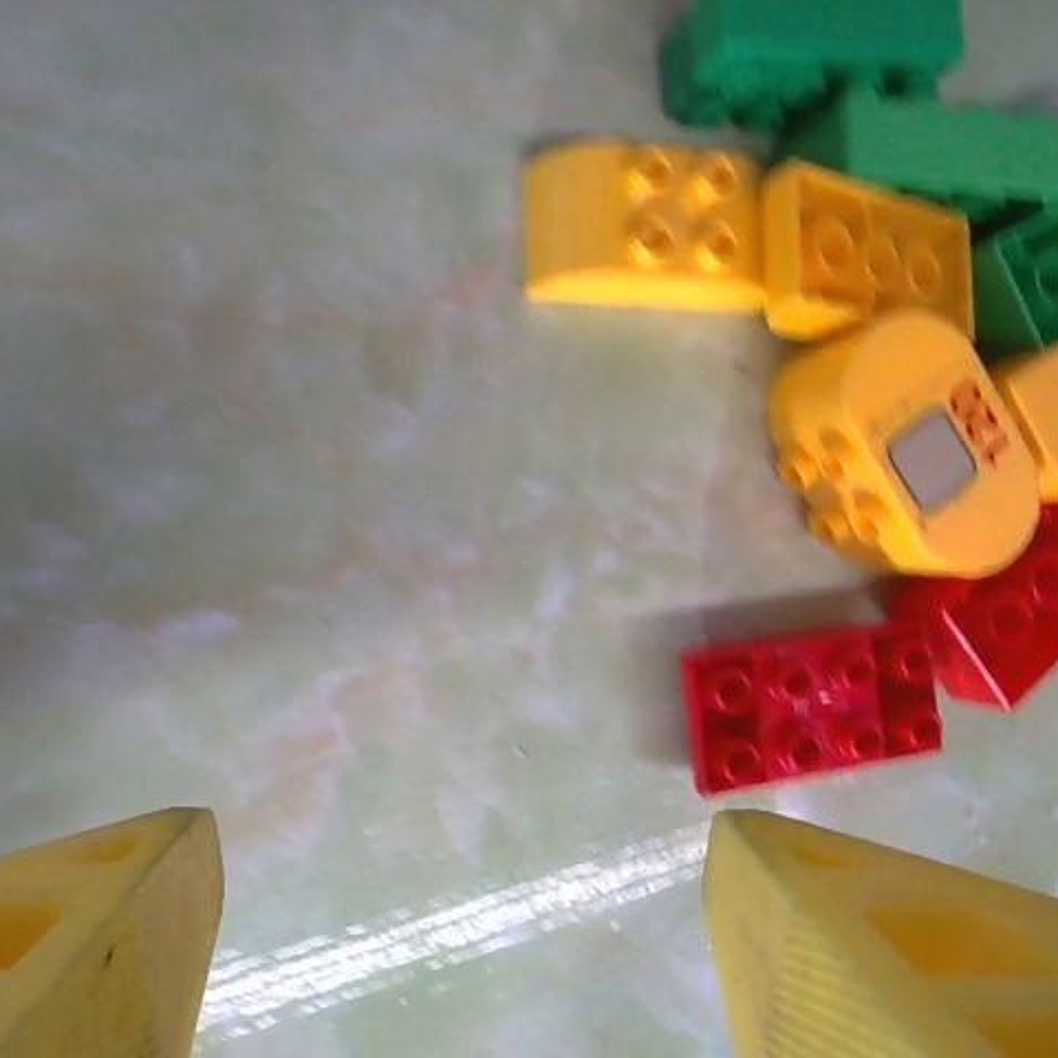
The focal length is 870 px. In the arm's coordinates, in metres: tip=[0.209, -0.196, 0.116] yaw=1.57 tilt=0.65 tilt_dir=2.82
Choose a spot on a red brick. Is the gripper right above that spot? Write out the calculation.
Red brick: pixel (812, 702)
Spot straight below the gripper: (356, 703)
Error right in the image: about 0.103 m
Error up in the image: about 0.002 m
Image right, in the arm's axes = (cos(yaw), sin(yaw)) = (cos(1.57), sin(1.57)) = (0.001, 1.000)
Image up, in the arm's axes = (-sin(yaw), cos(yaw)) = (-1.000, 0.001)
Move = error right * image right + error up * image up = 0.103 * (0.001, 1.000) + 0.002 * (-1.000, 0.001) = (-0.002, 0.103) m
New position = tip + move = (0.209, -0.196) + (-0.002, 0.103) = (0.207, -0.093) m
Distance to move = sqrt((-0.002)^2 + 0.103^2) = 0.103 m
Lined up (within 0.02 m)? 0.103 >= 0.02, so no
